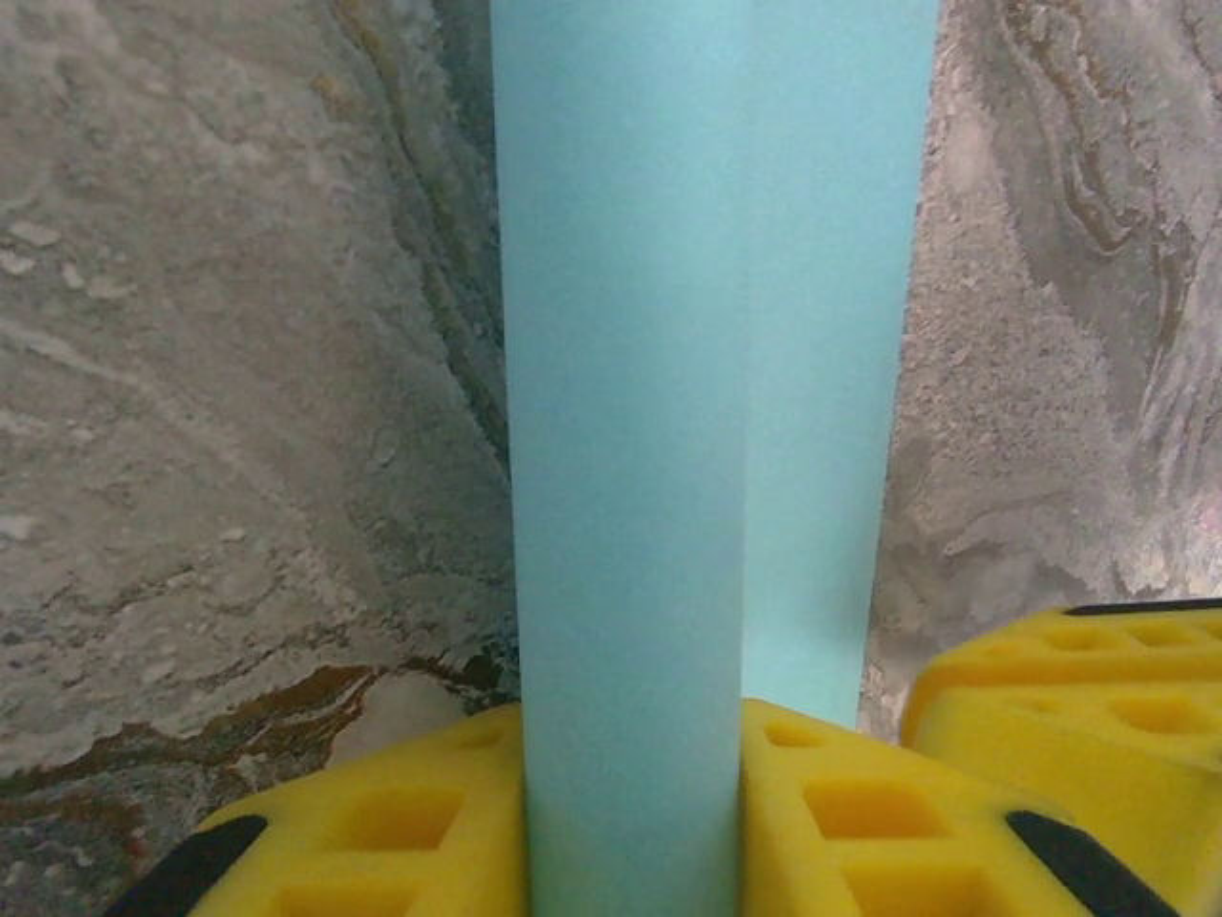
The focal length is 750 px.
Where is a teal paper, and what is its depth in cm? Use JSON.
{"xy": [621, 94], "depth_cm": 5.4}
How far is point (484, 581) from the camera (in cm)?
9.3
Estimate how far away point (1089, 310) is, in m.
0.161
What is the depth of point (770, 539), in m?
0.109
